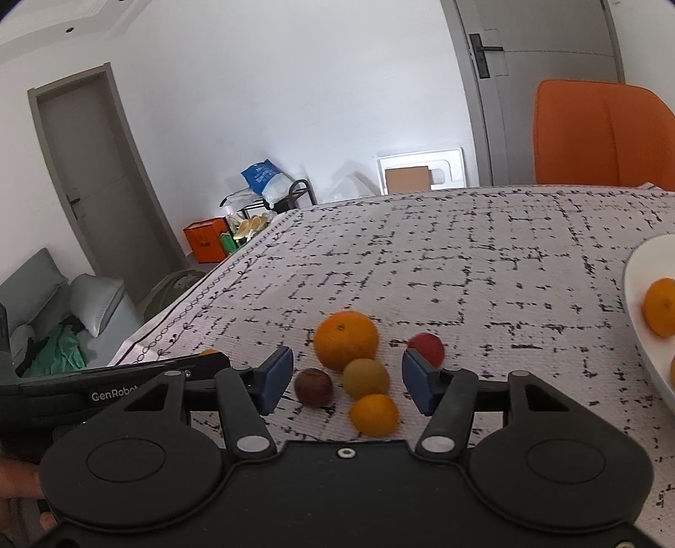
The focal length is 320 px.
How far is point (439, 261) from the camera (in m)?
0.275
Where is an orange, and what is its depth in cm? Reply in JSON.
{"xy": [345, 337], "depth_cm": 19.2}
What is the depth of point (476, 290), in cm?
22.9
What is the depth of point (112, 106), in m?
1.708
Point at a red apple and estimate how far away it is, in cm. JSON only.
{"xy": [425, 343], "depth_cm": 18.2}
